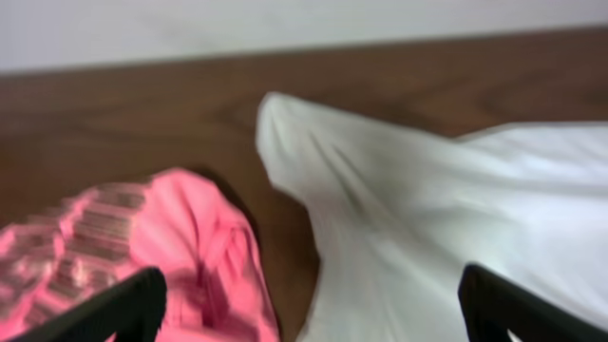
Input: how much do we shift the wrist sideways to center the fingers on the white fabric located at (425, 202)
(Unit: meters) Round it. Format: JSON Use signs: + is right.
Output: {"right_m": 0.11}
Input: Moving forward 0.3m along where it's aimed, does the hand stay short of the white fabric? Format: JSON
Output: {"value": false}
